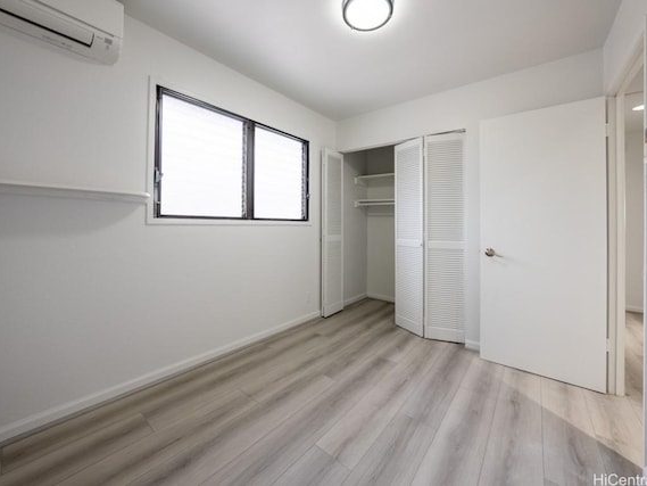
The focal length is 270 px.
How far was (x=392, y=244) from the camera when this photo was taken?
14.4ft

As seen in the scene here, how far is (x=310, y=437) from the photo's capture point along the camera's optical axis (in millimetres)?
1520

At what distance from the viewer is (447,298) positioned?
284cm

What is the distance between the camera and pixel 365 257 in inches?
180

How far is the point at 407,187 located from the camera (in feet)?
10.2

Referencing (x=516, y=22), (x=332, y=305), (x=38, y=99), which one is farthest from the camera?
(x=332, y=305)

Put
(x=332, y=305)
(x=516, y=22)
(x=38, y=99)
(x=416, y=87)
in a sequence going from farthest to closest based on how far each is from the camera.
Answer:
1. (x=332, y=305)
2. (x=416, y=87)
3. (x=516, y=22)
4. (x=38, y=99)

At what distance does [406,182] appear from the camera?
123 inches

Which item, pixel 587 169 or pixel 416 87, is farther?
pixel 416 87

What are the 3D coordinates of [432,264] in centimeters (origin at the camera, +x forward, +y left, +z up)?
(291, -117, -23)

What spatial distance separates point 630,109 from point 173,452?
519 centimetres

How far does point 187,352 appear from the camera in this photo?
2227 millimetres

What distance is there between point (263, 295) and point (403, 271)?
64.6 inches

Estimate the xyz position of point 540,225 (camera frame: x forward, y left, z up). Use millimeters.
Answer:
(2168, -1735, 137)

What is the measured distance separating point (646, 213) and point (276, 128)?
287 centimetres

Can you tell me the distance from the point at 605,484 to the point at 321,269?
276 centimetres

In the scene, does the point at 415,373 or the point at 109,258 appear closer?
the point at 109,258

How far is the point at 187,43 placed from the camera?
7.15 ft

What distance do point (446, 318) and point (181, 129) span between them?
3057 millimetres

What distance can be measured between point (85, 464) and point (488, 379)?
2587 mm

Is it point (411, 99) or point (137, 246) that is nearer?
point (137, 246)

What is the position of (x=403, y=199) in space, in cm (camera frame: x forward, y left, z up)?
(317, -93, 51)

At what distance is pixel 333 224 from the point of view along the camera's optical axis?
368cm
